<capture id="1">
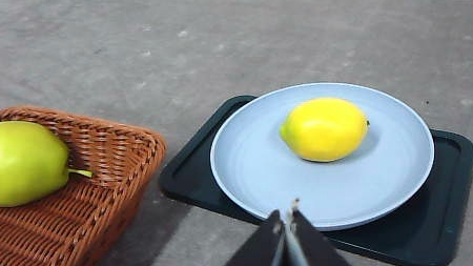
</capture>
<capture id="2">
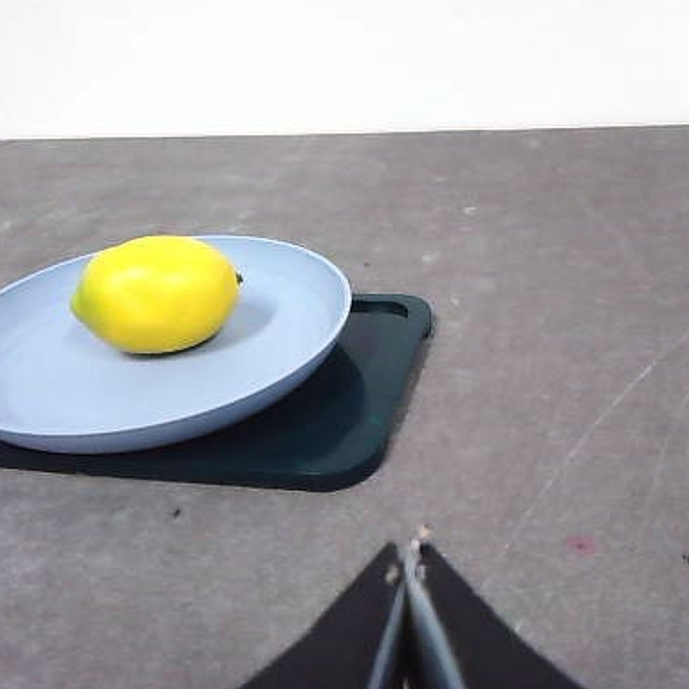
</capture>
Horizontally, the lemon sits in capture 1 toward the right.
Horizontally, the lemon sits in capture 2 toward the left.
